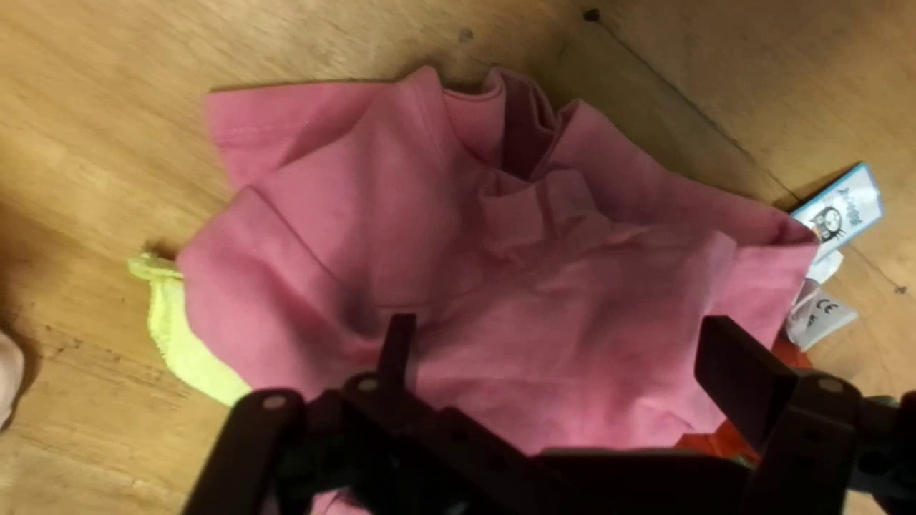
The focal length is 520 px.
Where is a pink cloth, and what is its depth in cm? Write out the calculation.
Pixel: (472, 209)
Endpoints: (237, 195), (780, 323)
Span in the image = sqrt((780 - 237)**2 + (323 - 195)**2) = 558 px
Actual span ~ 21.4 cm
Depth = focal length * actual span / span in the image = 520 * 21.4 / 558 = 19.9 cm
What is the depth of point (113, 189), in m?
0.209
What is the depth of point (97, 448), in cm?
26.5
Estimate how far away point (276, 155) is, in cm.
20.2
